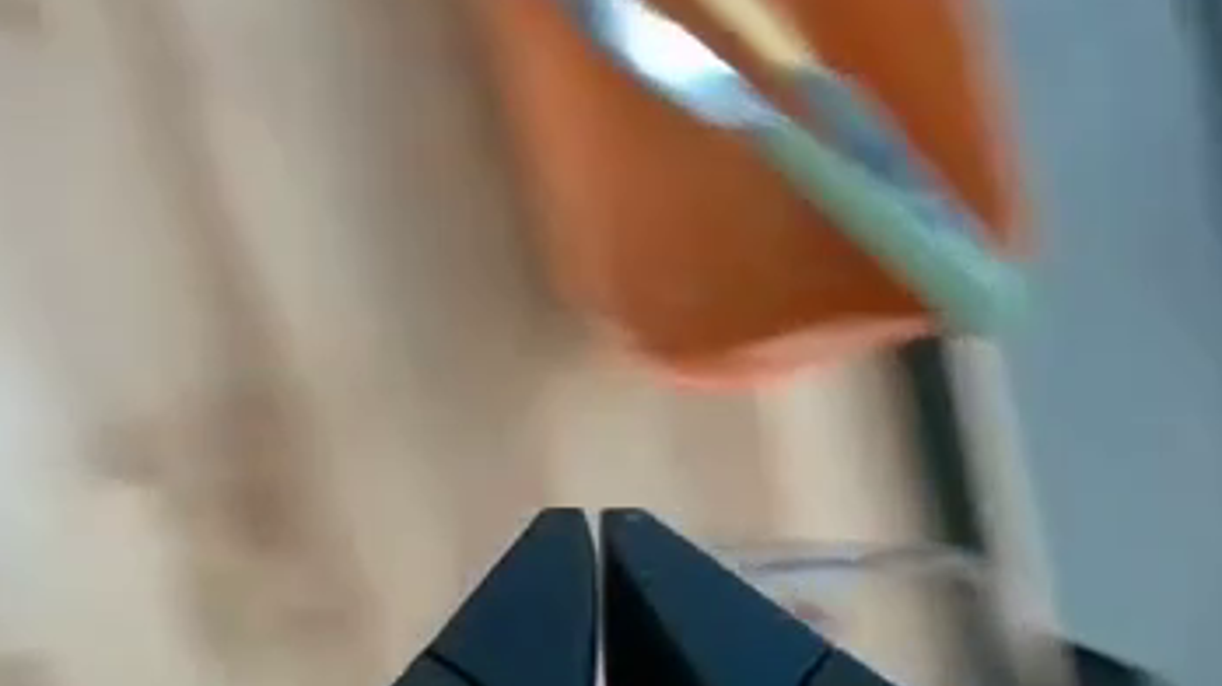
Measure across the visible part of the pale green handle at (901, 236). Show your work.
True size ~ 9.8 cm
Endpoints: (754, 126), (1009, 317)
Apparent size = sqrt((1009 - 754)**2 + (317 - 126)**2) = 319 px
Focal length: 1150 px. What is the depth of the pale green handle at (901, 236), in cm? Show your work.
Depth = focal length * true size / apparent size = 1150 * 9.8 / 319 = 35.3 cm
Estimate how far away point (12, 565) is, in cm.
35.7
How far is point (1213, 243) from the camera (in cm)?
138.8
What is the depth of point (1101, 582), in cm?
140.5
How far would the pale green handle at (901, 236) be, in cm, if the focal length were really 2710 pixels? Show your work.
Depth = focal length * true size / apparent size = 2710 * 9.8 / 319 = 83.3 cm
